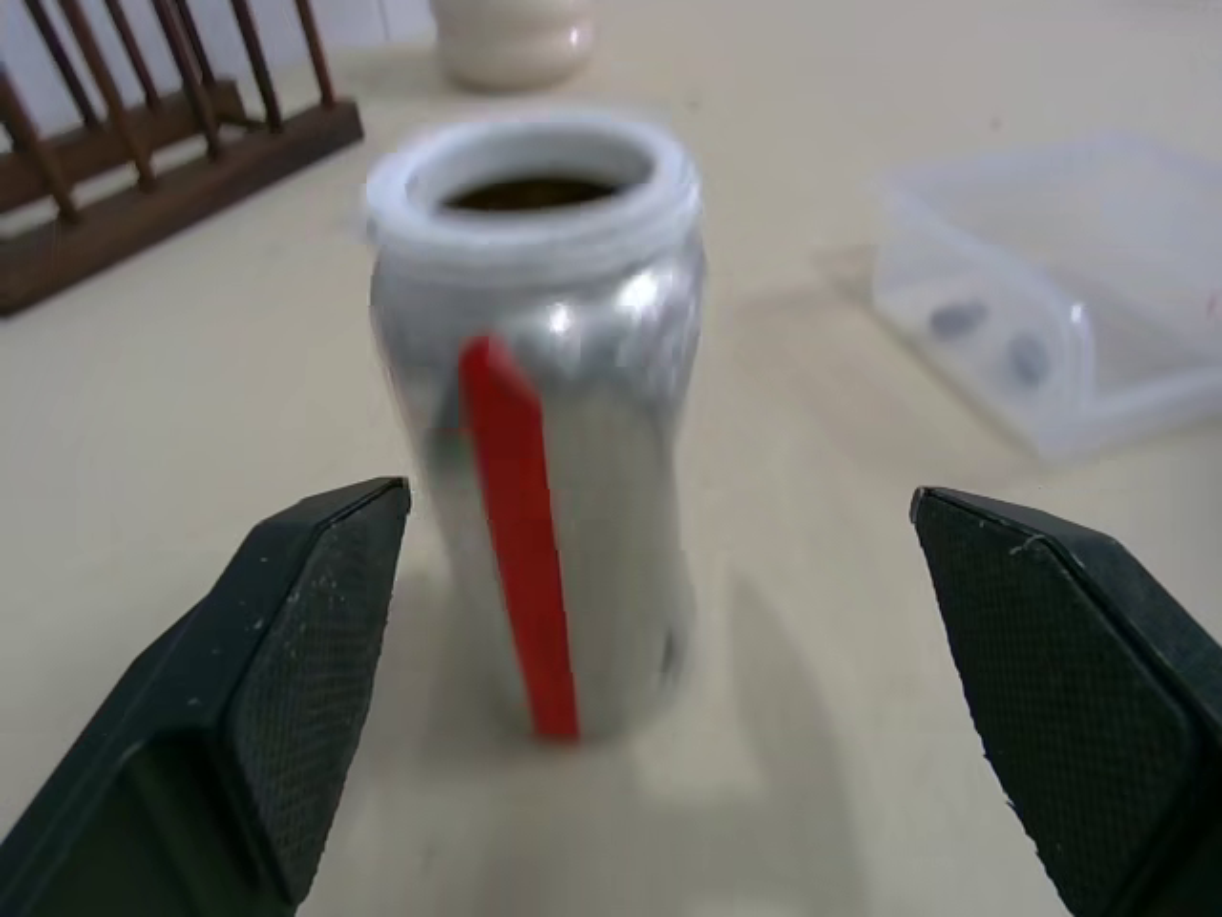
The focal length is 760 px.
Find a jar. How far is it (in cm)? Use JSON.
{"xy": [541, 266], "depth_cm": 9.3}
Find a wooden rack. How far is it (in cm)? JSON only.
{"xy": [83, 239], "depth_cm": 31.3}
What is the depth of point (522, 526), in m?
0.110
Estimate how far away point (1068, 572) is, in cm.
7.1
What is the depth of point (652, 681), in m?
0.151
